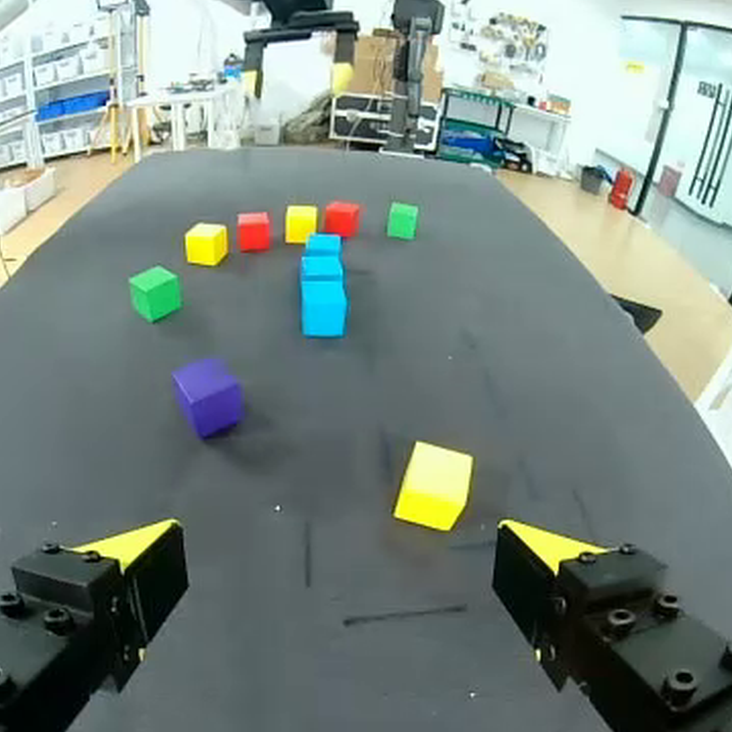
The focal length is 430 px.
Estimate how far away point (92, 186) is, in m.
2.571
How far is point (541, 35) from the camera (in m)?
3.227
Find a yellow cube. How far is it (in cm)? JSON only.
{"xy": [431, 482], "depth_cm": 19.5}
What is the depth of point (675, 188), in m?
3.138
